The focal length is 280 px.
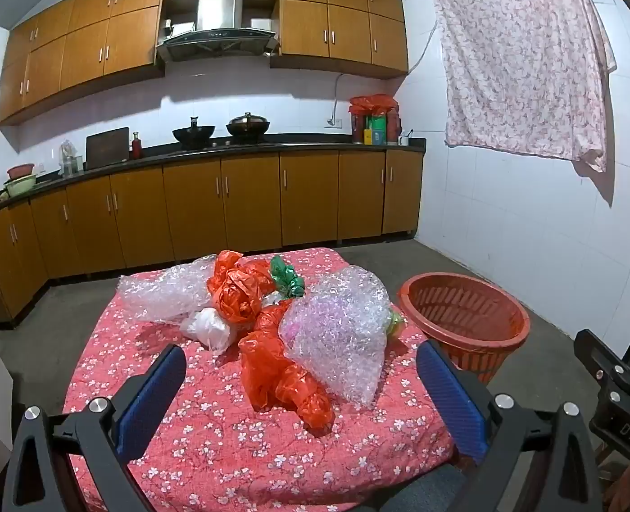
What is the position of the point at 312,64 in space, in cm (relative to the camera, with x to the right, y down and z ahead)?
(-0.2, -156.2, 187.3)

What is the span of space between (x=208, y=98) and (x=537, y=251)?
8.228 ft

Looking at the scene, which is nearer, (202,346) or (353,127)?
(202,346)

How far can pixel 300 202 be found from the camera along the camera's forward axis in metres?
1.857

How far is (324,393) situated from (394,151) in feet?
6.539

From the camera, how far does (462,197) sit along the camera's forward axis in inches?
67.30

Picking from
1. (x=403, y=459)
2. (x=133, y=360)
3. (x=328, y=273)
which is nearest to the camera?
(x=403, y=459)

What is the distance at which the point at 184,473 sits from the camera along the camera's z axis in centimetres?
18.0

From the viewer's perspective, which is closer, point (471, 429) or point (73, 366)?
point (471, 429)

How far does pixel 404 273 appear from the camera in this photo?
67.39 inches

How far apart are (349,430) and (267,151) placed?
1682 mm

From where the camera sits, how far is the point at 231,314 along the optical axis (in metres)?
0.341

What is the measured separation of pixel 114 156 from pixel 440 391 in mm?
2437

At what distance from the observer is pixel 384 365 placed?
33.7 centimetres

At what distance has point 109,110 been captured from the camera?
1.567 m

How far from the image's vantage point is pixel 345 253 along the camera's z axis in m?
1.998

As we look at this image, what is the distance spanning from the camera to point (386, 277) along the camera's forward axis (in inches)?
65.69

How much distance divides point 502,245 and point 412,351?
1.493 m

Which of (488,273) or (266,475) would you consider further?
(488,273)

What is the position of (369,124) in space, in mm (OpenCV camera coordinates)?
(480, -1134, 2184)

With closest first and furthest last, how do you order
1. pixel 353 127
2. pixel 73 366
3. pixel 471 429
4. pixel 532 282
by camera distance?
pixel 471 429
pixel 73 366
pixel 532 282
pixel 353 127

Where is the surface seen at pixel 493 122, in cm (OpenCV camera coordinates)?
(111.6, -83.5, 131.5)

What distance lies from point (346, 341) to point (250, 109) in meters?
2.196
